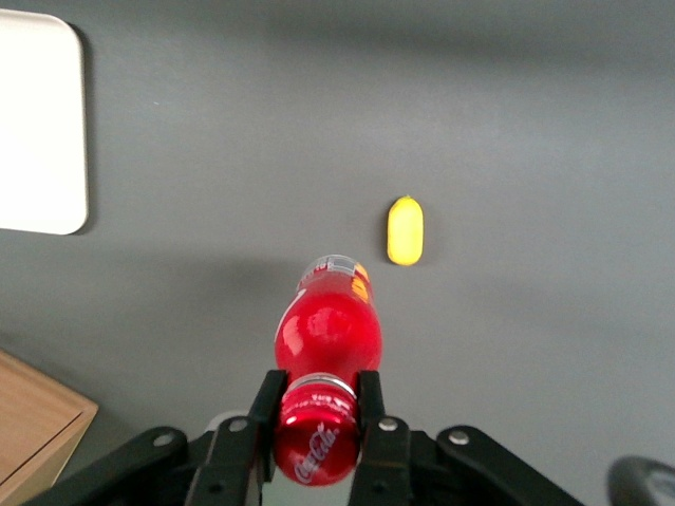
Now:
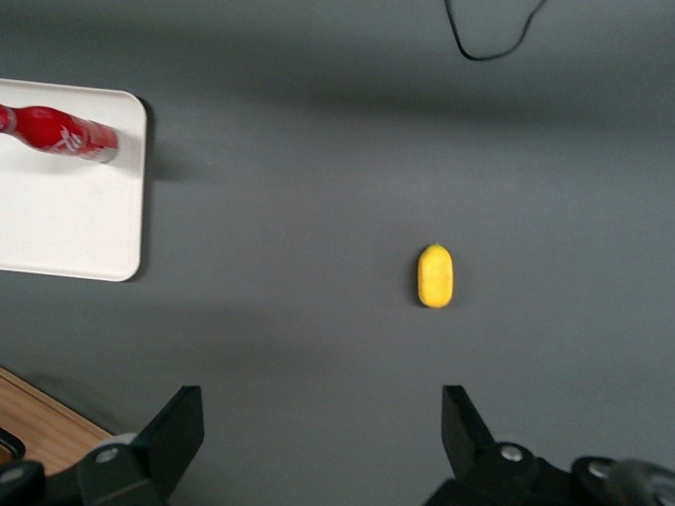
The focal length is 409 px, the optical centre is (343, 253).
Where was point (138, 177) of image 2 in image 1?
[77, 118]
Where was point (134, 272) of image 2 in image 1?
[83, 222]
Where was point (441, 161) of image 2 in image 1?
[415, 102]
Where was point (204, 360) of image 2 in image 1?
[163, 317]
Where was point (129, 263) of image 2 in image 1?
[77, 214]
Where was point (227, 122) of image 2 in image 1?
[174, 54]
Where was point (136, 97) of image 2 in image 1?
[66, 23]
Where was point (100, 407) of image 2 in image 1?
[59, 363]
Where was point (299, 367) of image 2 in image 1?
[262, 324]
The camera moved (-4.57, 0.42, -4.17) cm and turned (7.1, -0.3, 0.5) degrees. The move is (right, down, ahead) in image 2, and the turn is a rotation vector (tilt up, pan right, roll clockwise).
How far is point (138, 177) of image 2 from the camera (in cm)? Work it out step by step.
In image 1: (77, 118)
Lens distortion: small
Corrected for the turn = (77, 118) rotated by (-7.1, 0.3, -0.5) degrees = (87, 175)
Shift in x = 87 - 138 = -51 px
Pixels from centre = 87 - 343 = -256 px
Depth = (focal length · move right - pixels from centre · move ahead) / shift = (409 · (-4.57) - (-256) · (-4.17)) / (-51) = (-1869.13 - 1067.52) / (-51) = -2936.65 / (-51) = 57.6 cm
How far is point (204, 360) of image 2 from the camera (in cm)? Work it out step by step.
In image 1: (163, 317)
Lens distortion: small
Corrected for the turn = (163, 317) rotated by (-7.1, 0.3, -0.5) degrees = (161, 372)
Shift in x = 161 - 204 = -43 px
Pixels from centre = 161 - 343 = -182 px
Depth = (focal length · move right - pixels from centre · move ahead) / shift = (409 · (-4.57) - (-182) · (-4.17)) / (-43) = (-1869.13 - 758.94) / (-43) = -2628.07 / (-43) = 61.1 cm
